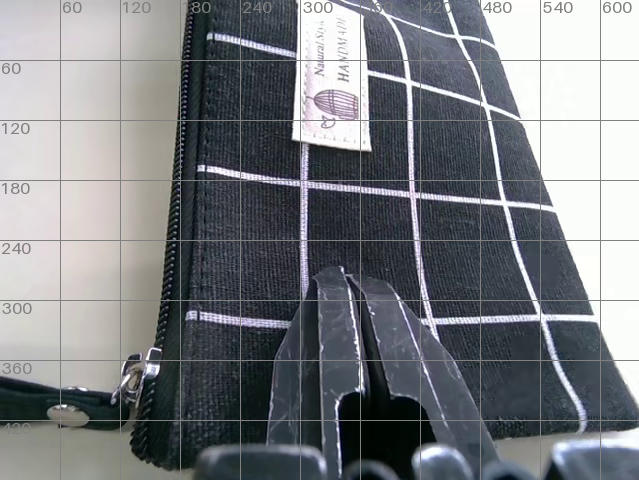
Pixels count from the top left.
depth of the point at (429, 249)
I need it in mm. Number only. 116
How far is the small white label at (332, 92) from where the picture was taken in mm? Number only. 120
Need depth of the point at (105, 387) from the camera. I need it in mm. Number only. 86
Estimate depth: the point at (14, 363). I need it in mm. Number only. 84
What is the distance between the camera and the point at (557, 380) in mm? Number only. 113
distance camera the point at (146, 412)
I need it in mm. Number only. 76
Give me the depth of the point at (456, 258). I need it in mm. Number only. 118
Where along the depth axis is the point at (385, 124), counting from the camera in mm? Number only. 126
